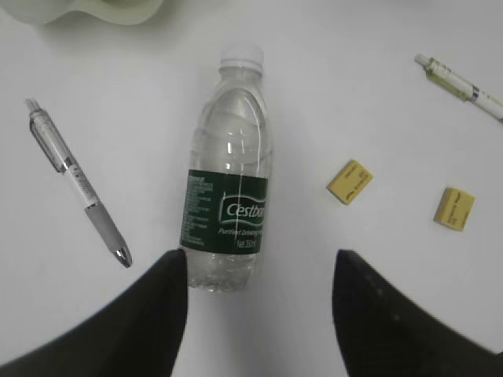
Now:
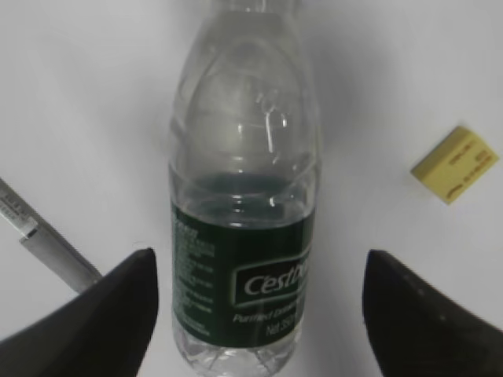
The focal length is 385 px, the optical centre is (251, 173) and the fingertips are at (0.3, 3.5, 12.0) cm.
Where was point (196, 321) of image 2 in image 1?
[196, 237]
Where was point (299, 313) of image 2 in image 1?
[257, 247]
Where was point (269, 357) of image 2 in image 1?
[238, 269]
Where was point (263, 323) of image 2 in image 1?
[235, 237]
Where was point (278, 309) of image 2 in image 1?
[244, 230]
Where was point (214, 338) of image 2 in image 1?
[206, 246]
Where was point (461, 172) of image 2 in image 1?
[352, 183]
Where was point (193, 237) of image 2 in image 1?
[201, 182]
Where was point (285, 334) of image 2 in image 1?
[247, 253]
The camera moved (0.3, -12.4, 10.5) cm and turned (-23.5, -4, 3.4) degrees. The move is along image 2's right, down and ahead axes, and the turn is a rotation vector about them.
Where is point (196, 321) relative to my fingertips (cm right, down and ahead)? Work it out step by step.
Match in image 1: (196, 237)
Lens distortion: small
With the camera's turn undone = (196, 237) rotated by (23.5, 4, -3.4) degrees = (222, 79)
Disparity in y = 79 - 321 = -242 px
Pixels from centre = 79 - 173 = -94 px
Depth = (focal length * move down - pixels from centre * move ahead) / disparity = (385 * (-12.4) - (-94) * 10.5) / (-242) = (-4774 - (-987)) / (-242) = -3787 / (-242) = 15.6 cm
Right of the camera = (x - centre x) * depth / focal length = (196 - 251) * 15.6 / 385 = -2.2 cm
Down from the camera = (y - centre y) * depth / focal length = (321 - 173) * 15.6 / 385 = 6.0 cm
From the fingertips = (right, down, depth) - fingertips = (-2.2, 6.0, 15.6) - (0.3, 3.5, 12.0) = (-2.5, 2.5, 3.6) cm
Between the fingers? no
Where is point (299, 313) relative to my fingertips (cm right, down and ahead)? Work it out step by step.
Match in image 1: (257, 247)
Lens distortion: small
With the camera's turn undone = (257, 247) rotated by (23.5, 4, -3.4) degrees = (284, 85)
Disparity in y = 85 - 313 = -228 px
Pixels from centre = 85 - 173 = -88 px
Depth = (focal length * move down - pixels from centre * move ahead) / disparity = (385 * (-12.4) - (-88) * 10.5) / (-228) = (-4774 - (-924)) / (-228) = -3850 / (-228) = 16.9 cm
Right of the camera = (x - centre x) * depth / focal length = (299 - 251) * 16.9 / 385 = 2.1 cm
Down from the camera = (y - centre y) * depth / focal length = (313 - 173) * 16.9 / 385 = 6.1 cm
From the fingertips = (right, down, depth) - fingertips = (2.1, 6.1, 16.9) - (0.3, 3.5, 12.0) = (1.8, 2.6, 4.9) cm
Between the fingers? no
